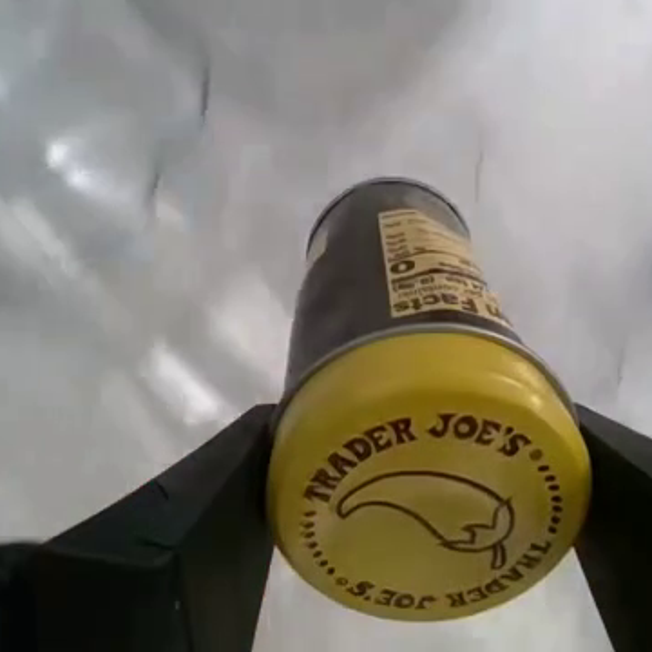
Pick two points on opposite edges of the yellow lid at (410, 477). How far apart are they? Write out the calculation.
Actual span ≈ 4.6 cm
Opposite edges: (268, 477), (589, 477)
Span in the image = 589 - 268 = 321 px
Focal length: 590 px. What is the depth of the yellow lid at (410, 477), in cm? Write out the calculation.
Distance = focal length · actual span / span in the image = 590 · 4.6 / 321 = 8.5 cm
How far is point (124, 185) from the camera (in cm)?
36.6
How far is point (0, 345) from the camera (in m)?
0.35
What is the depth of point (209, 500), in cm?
6.7
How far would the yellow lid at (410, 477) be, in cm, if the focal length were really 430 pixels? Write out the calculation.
Distance = focal length · actual span / span in the image = 430 · 4.6 / 321 = 6.2 cm
